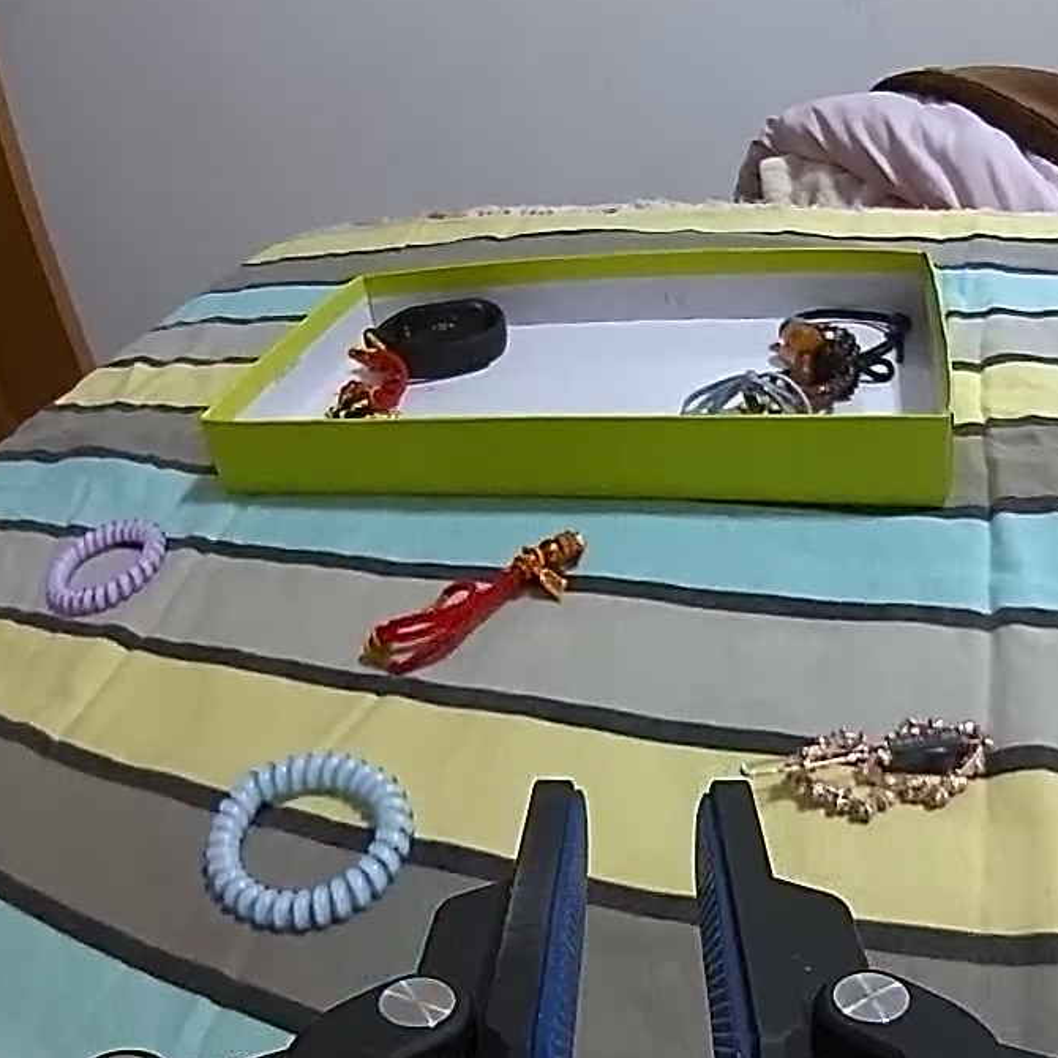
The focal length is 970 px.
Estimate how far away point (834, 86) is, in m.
1.41
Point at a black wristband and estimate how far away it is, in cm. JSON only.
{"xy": [442, 338], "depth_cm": 44.7}
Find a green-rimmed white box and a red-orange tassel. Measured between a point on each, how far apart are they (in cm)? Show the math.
Green-rimmed white box: pixel (539, 431), depth ≈ 31.7 cm
Red-orange tassel: pixel (416, 638), depth ≈ 27.8 cm
Gap in the image plane ≈ 7.3 cm
Depth gap = 31.7 - 27.8 = 3.9 cm
Straight-line distance = √(gap in the image plane² + depth gap²) = √(7.3² + 3.9²) = 8.3 cm
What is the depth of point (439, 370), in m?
0.41
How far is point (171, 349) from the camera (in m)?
0.51
